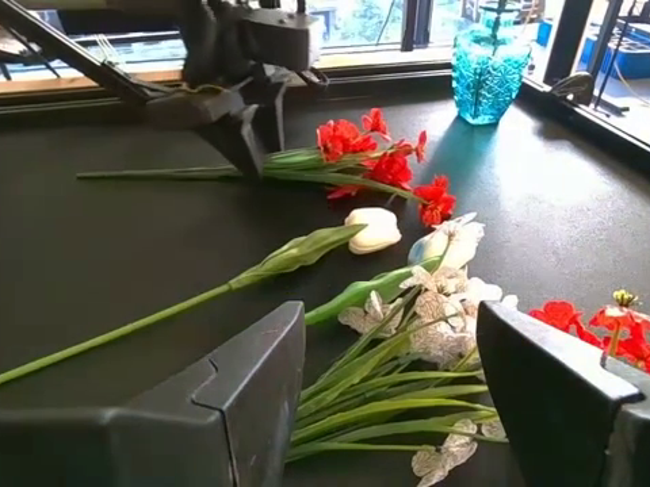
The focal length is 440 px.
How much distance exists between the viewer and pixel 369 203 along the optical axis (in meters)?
0.388

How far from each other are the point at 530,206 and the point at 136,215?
0.343 metres

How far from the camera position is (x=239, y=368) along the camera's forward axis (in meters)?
0.071

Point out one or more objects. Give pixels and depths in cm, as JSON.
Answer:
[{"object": "white-bloomed flowers", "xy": [436, 305], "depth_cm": 21.6}]

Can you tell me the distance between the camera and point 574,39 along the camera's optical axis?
2.092 metres

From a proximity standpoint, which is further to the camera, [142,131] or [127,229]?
[142,131]

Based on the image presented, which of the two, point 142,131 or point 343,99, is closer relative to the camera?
point 142,131

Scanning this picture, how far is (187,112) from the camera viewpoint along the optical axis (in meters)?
0.303

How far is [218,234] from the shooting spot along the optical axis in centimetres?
35.7

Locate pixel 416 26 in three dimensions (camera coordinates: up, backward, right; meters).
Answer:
(1.274, -2.536, 0.539)

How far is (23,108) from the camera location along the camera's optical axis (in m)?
0.527

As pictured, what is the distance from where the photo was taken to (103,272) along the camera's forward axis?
0.325 m

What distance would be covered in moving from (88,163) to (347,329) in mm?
339

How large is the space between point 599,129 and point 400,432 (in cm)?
44.4

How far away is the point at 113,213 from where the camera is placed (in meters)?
0.384

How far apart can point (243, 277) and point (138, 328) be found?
0.070 metres

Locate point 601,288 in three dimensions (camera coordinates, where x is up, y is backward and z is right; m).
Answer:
(-0.032, -0.299, 0.198)

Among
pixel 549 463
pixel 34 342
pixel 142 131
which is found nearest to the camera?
pixel 549 463
